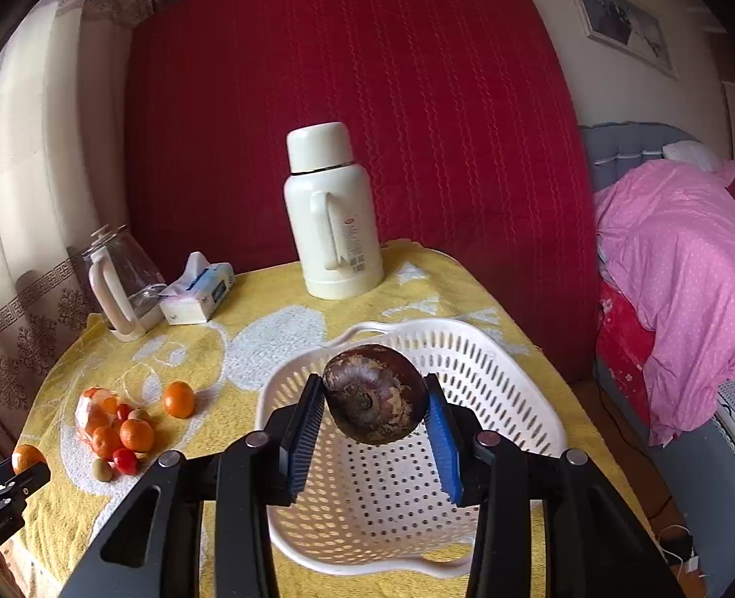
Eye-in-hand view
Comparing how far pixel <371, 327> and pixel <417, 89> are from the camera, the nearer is pixel <371, 327>.
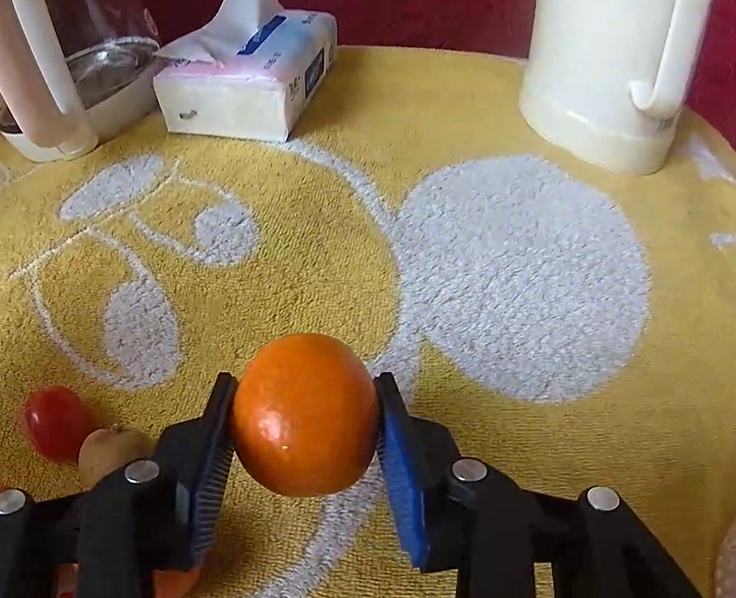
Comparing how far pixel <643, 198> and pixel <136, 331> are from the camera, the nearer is pixel <136, 331>.
